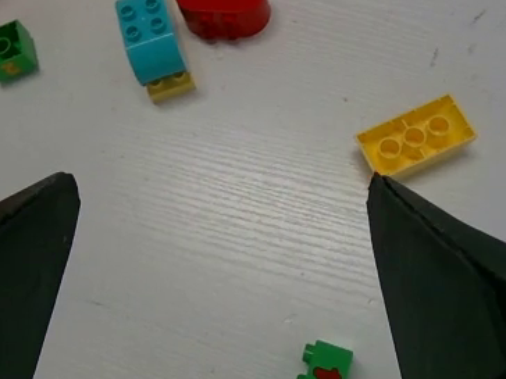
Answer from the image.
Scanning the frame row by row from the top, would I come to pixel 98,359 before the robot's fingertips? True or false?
False.
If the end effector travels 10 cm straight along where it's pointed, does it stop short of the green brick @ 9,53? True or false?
True.
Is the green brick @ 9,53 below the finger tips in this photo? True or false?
False.
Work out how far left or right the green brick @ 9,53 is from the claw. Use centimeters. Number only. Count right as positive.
-16.2
